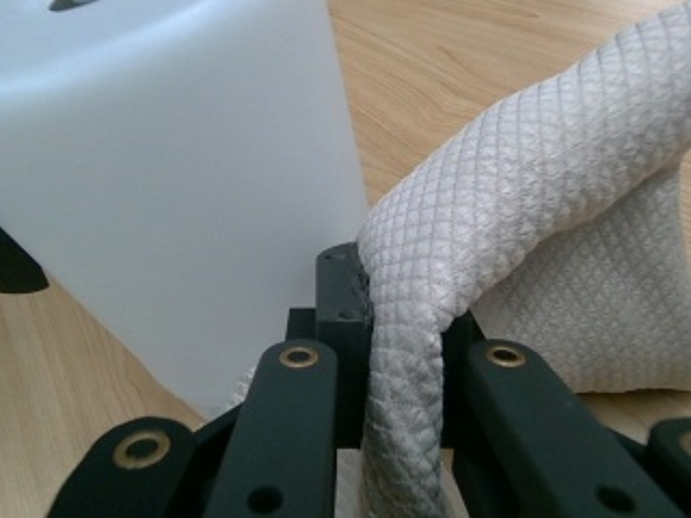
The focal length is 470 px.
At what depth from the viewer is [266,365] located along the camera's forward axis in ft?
0.23

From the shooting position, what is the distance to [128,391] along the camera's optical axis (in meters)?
0.17

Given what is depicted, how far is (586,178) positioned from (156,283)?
0.09 meters

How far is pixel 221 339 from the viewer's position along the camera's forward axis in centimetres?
10.3

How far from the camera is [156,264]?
0.329ft

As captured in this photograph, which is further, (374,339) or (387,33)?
(387,33)

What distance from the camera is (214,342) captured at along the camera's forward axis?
0.10m

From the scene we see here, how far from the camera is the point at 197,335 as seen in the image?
0.362 feet

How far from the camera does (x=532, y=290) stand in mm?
102

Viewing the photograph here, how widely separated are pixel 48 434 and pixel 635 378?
187 millimetres

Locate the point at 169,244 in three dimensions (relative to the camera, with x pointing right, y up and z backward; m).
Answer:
(-0.037, 0.003, -0.097)

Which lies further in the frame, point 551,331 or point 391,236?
point 551,331

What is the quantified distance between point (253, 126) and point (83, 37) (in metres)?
0.03

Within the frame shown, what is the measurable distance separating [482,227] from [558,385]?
27mm

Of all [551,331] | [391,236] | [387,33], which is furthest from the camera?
[387,33]

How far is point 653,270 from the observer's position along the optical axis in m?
0.10

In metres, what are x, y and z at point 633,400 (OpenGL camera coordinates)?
(0.077, -0.038, -0.126)

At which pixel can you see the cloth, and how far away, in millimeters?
(547,195), 78 millimeters
